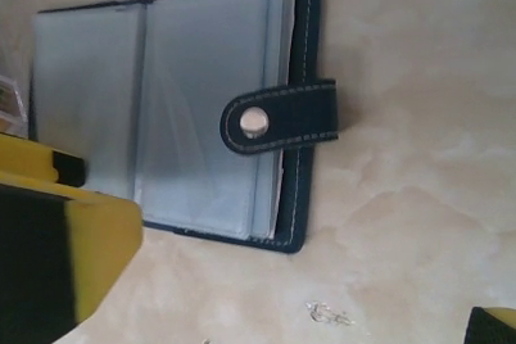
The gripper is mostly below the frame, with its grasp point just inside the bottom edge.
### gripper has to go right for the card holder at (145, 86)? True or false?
False

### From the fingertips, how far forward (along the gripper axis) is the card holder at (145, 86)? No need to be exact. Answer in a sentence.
Moving straight along its axis, the tool tip reaches the level of the card holder at (145, 86) after 0.14 m.

